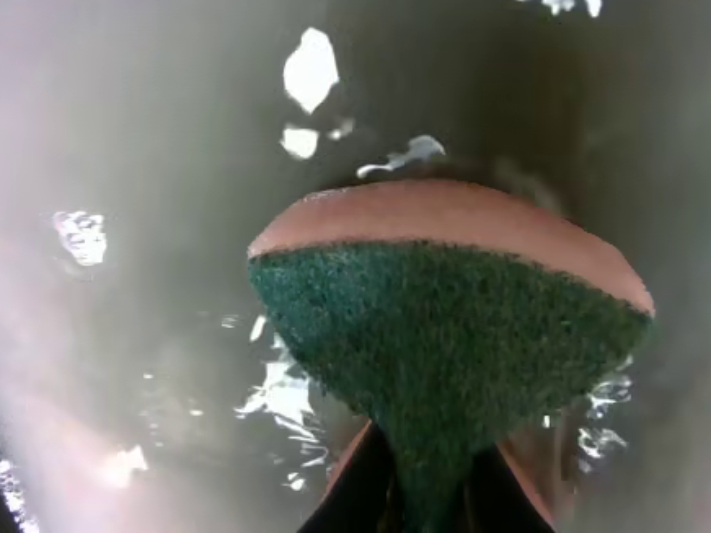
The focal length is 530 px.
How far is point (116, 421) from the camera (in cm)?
11.4
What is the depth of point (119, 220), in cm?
9.9
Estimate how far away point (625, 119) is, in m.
0.089
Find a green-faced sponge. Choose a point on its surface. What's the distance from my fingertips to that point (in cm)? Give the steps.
Where the fingertips would meet: at (424, 431), depth ~ 9.5 cm
Green-faced sponge: at (447, 330), depth ~ 7.0 cm
Forward = object depth - fingertip depth = 7.0 - 9.5 = -2.5 cm
Right of the fingertips ~ 0.3 cm
Down from the fingertips ~ -2.3 cm
Total distance = sqrt(forward**2 + right**2 + down**2) = sqrt((-2.5)**2 + 0.3**2 + (-2.3)**2) = 3.4 cm
